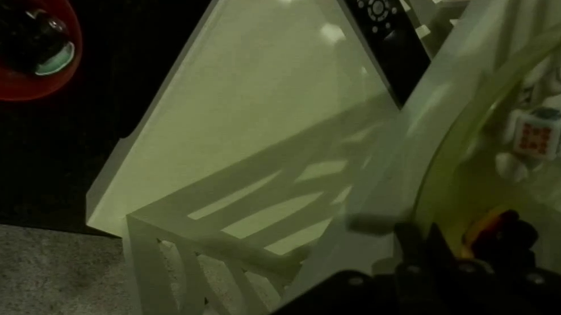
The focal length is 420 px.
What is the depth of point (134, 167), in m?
0.419
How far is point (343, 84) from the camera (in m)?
0.484
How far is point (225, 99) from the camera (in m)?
0.432
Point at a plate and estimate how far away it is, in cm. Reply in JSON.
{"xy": [460, 182], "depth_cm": 16.6}
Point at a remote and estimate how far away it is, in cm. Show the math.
Position in the image: (386, 40)
Edge pixels: (370, 50), (414, 28)
Span in the image = √((414 − 370)² + (50 − 28)²) = 49 px
Actual span ≈ 5.4 cm
Distance from the camera = focal length × actual span / span in the image = 420 × 5.4 / 49 = 46.3 cm
